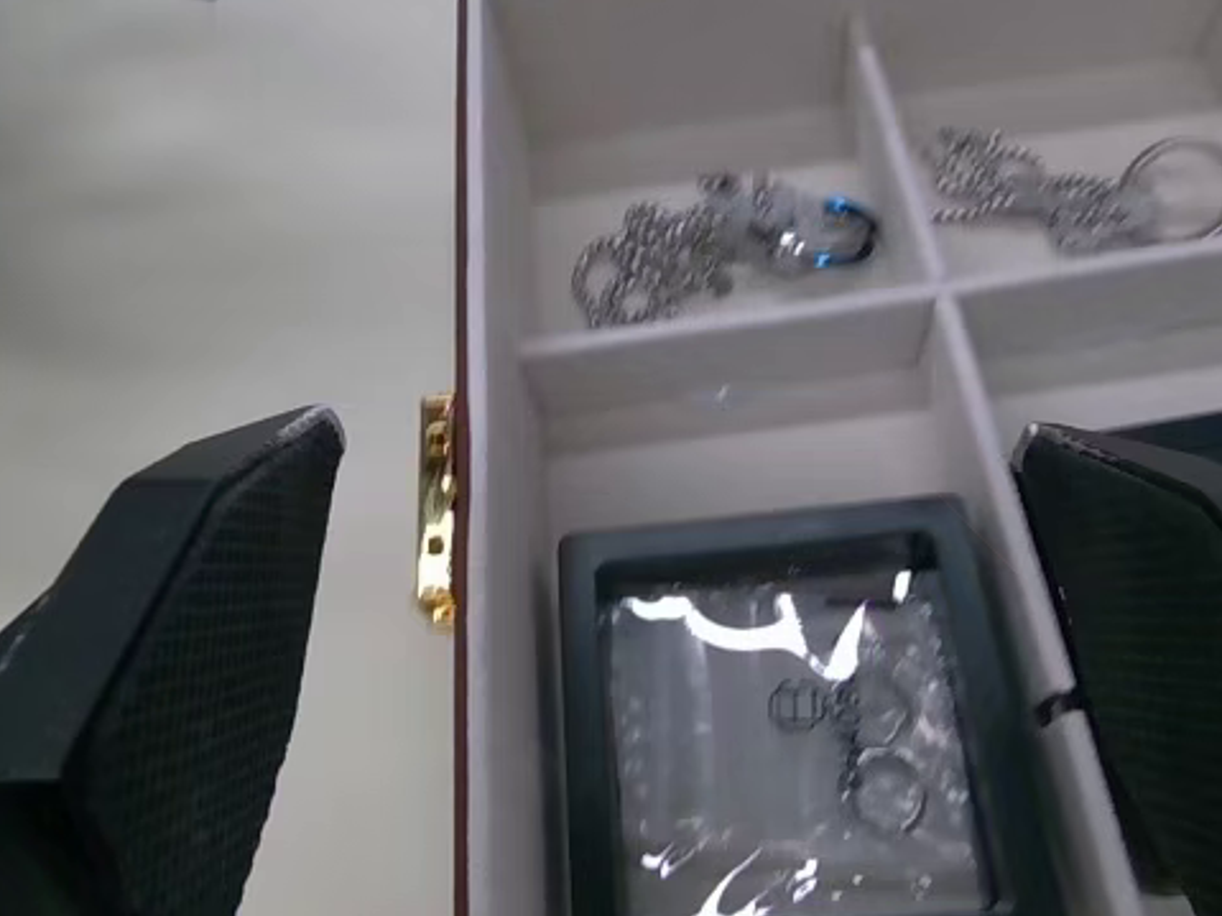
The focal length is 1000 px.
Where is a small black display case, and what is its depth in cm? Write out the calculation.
Pixel: (799, 738)
Opposite edges: (568, 755), (1031, 729)
Size in pixels = sqrt((1031 - 568)^2 + (755 - 729)^2) = 464 px
Actual size: about 7.0 cm
Distance = focal length * actual size / size in pixels = 1000 * 7.0 / 464 = 15.1 cm
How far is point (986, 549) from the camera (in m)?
0.167
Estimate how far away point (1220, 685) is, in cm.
7.3
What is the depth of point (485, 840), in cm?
12.5
